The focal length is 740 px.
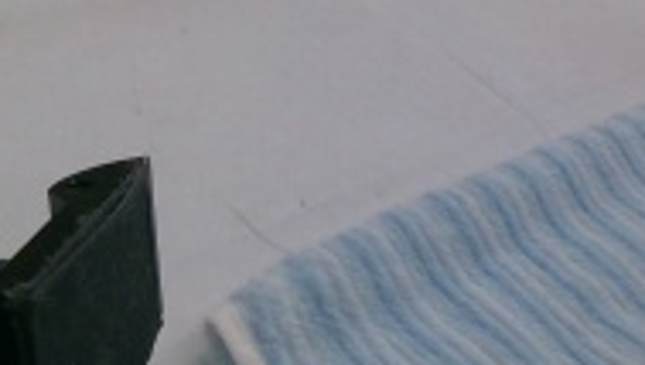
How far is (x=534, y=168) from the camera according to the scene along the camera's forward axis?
27.2cm

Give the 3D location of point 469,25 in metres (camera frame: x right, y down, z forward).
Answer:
(0.075, -0.081, 0.376)

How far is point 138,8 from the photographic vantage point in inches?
12.72

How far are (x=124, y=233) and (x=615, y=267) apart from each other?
0.206 m

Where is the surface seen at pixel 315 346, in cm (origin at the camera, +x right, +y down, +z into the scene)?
(-0.2, 4.5, 20.2)

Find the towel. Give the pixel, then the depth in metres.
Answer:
(540, 339), 0.220 metres

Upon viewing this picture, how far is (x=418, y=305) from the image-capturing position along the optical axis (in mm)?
221

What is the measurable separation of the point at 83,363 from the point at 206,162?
0.590 feet

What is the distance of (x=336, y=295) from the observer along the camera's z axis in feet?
0.712

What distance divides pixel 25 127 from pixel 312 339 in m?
0.123

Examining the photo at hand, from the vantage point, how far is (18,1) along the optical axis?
309mm

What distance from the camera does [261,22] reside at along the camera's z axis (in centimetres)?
33.4

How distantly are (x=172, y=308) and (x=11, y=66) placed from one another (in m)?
0.127

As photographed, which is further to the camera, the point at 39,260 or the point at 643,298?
the point at 643,298

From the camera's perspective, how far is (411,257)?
23.5 cm

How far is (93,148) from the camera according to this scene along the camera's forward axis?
0.248 metres

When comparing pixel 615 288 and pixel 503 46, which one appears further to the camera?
pixel 503 46

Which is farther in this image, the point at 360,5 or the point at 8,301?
the point at 360,5
